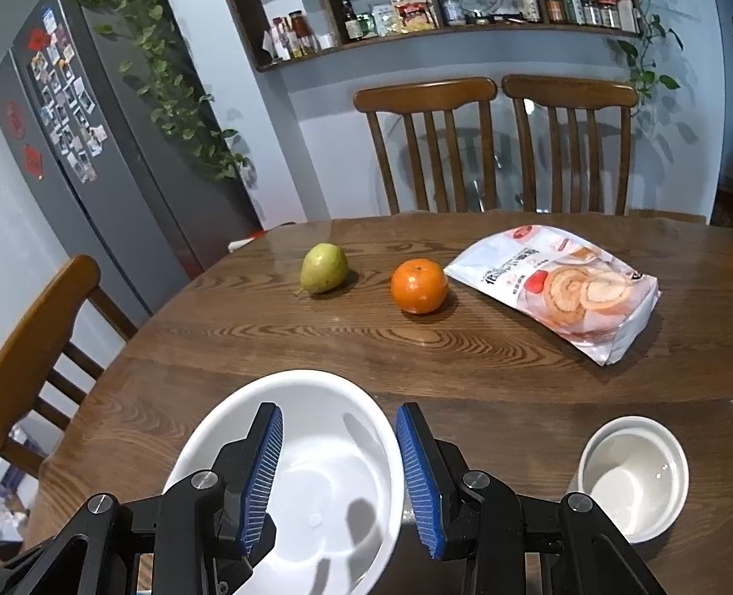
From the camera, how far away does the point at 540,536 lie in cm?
6.1

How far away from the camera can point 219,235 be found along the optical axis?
1.321 m

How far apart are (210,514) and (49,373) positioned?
2.025ft

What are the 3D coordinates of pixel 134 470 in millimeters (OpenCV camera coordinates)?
(-247, 184, 294)

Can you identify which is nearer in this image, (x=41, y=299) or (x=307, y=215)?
(x=41, y=299)

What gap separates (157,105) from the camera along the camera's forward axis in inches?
37.15

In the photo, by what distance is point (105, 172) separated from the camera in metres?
0.918

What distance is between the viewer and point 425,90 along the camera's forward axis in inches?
36.90

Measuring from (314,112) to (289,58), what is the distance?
262 millimetres

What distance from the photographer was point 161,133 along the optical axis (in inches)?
38.84

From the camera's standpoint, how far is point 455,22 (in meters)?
0.809

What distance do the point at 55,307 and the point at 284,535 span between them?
1.997 ft

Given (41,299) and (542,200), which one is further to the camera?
(542,200)

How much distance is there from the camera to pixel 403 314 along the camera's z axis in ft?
1.286

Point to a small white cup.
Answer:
(632,479)

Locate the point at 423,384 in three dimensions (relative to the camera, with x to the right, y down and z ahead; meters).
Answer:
(0.052, 0.079, 0.317)

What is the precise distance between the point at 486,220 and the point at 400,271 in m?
0.210

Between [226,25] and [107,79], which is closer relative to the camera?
[107,79]
